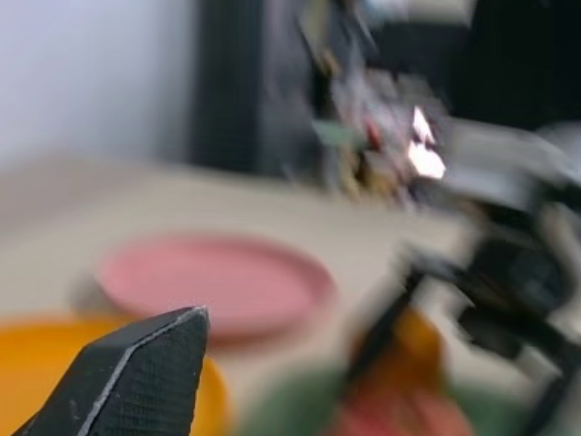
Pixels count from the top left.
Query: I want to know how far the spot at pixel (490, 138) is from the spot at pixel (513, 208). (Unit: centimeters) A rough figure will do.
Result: Around 3 cm
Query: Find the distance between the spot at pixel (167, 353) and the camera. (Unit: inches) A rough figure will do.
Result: Around 3 in
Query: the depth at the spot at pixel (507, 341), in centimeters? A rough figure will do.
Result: Around 27 cm
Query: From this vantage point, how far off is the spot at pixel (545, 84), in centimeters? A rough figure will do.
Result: Around 90 cm
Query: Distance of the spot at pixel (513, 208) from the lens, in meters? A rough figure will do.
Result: Around 0.23 m
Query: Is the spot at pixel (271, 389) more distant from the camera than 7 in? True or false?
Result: True
